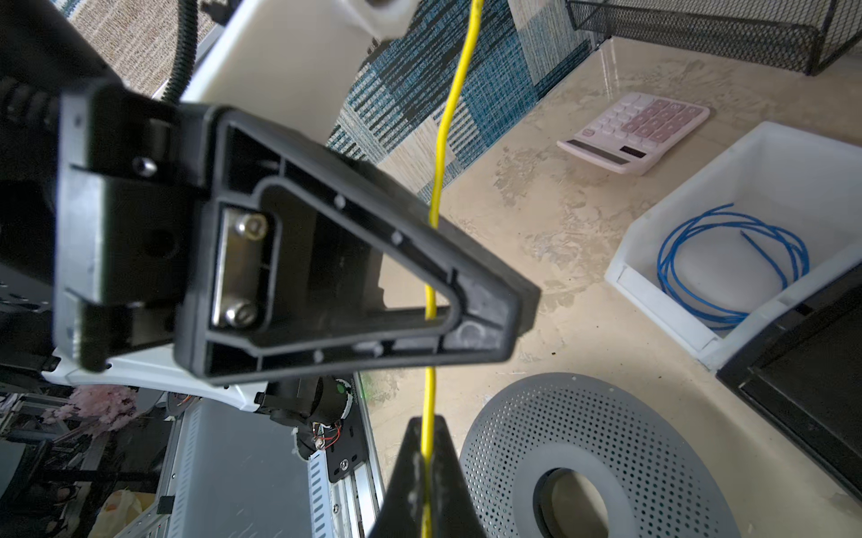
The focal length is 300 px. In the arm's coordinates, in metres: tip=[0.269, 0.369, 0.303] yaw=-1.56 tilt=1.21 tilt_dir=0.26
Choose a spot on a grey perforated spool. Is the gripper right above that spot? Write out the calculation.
Grey perforated spool: at (561, 421)
Where the gripper would land: (585, 491)
Gap right in the picture: about 0.005 m (measured parallel to the ground, though from here the point appears left of the landing spot)
Gap up in the picture: about 0.044 m
Picture right, in the arm's axes = (cos(yaw), sin(yaw)) = (cos(-1.56), sin(-1.56)) = (0.011, -1.000)
Picture up, in the arm's axes = (-sin(yaw), cos(yaw)) = (1.000, 0.011)
Move = gap right * picture right + gap up * picture up = 0.005 * (0.011, -1.000) + 0.044 * (1.000, 0.011) = (0.044, -0.005) m
New position = tip + move = (0.269, 0.369) + (0.044, -0.005) = (0.313, 0.364) m
Distance to move = sqrt(0.044^2 + (-0.005)^2) = 0.044 m
Lined up (within 0.02 m)? 0.044 >= 0.02, so no
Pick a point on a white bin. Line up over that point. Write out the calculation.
White bin: at (764, 180)
Where the gripper would land: (585, 491)
Gap right in the picture: about 0.241 m
Gap up in the picture: about 0.221 m
Picture right, in the arm's axes = (cos(yaw), sin(yaw)) = (cos(-1.56), sin(-1.56)) = (0.011, -1.000)
Picture up, in the arm's axes = (-sin(yaw), cos(yaw)) = (1.000, 0.011)
Move = gap right * picture right + gap up * picture up = 0.241 * (0.011, -1.000) + 0.221 * (1.000, 0.011) = (0.224, -0.239) m
New position = tip + move = (0.269, 0.369) + (0.224, -0.239) = (0.493, 0.130) m
Distance to move = sqrt(0.224^2 + (-0.239)^2) = 0.328 m
Lined up already (within 0.02 m)? 0.328 >= 0.02, so no
